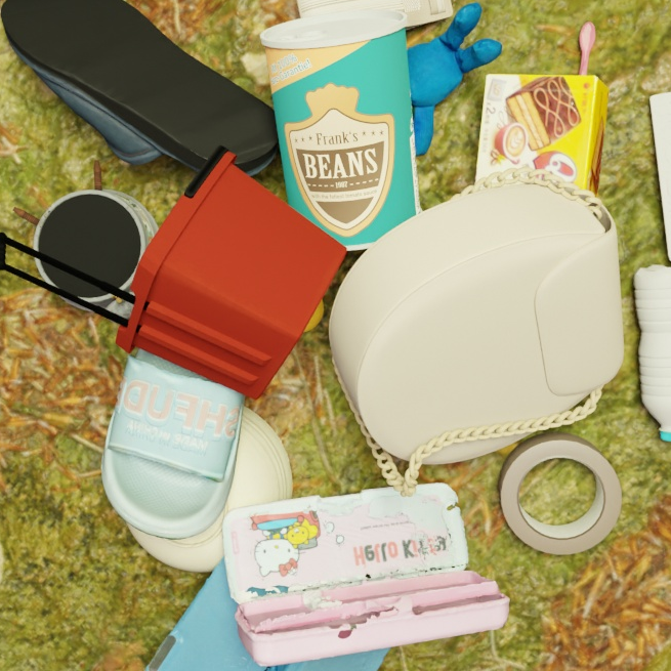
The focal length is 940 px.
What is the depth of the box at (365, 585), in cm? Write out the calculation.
Endpoints: (237, 630), (499, 589)
True size ≈ 20.3 cm
Apparent size = √((499 - 237)² + (630 - 589)²) = 265 px
Depth = focal length · true size / apparent size = 940 · 20.3 / 265 = 72.0 cm
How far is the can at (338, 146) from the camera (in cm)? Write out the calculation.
Endpoints: (331, 13), (350, 251)
True size ≈ 16.8 cm
Apparent size = √((350 - 331)² + (251 - 13)²) = 239 px
Depth = focal length · true size / apparent size = 940 · 16.8 / 239 = 66.1 cm
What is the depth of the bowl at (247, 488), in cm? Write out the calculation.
Endpoints: (277, 433), (156, 559)
True size ≈ 14.4 cm
Apparent size = √((277 - 156)² + (559 - 433)²) = 175 px
Depth = focal length · true size / apparent size = 940 · 14.4 / 175 = 77.3 cm
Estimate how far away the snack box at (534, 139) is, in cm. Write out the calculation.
Endpoints: (480, 133), (605, 133)
True size ≈ 9.5 cm
Apparent size = 605 - 480 = 125 px
Depth = focal length · true size / apparent size = 940 · 9.5 / 125 = 71.4 cm
